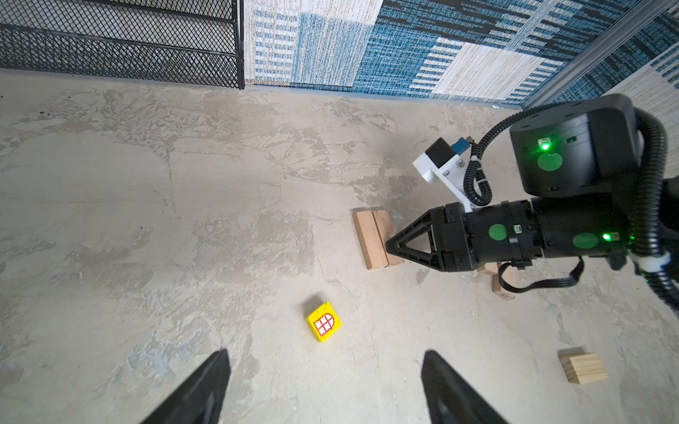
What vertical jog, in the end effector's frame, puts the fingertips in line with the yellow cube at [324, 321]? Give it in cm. down: 13.6 cm
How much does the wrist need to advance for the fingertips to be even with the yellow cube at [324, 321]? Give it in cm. approximately 11.7 cm
